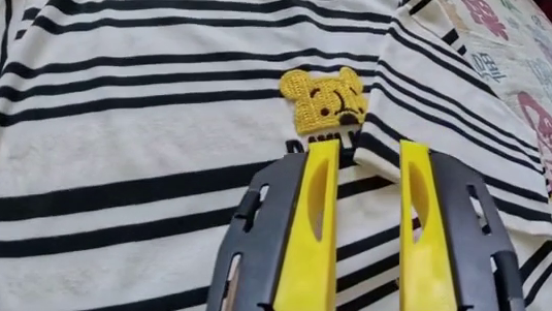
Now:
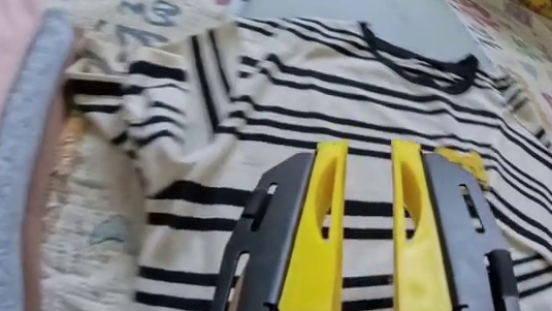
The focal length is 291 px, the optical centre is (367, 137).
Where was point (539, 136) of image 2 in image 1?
[449, 41]
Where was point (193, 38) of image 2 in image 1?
out of view
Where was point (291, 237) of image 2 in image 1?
moved
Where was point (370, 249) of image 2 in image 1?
[167, 251]
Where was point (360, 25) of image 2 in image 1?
out of view
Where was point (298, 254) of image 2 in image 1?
moved
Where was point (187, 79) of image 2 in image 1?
out of view
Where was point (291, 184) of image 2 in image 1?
moved
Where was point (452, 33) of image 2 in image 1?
out of view
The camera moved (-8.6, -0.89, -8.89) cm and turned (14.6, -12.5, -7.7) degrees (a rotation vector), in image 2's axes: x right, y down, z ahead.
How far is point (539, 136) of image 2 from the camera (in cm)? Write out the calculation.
Match in image 1: (449, 41)
Lens distortion: too large to triangulate
Depth ~ 40.6 cm
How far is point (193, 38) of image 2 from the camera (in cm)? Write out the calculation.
Match in image 1: out of view, so can't triangulate
Depth ~ 27.9 cm
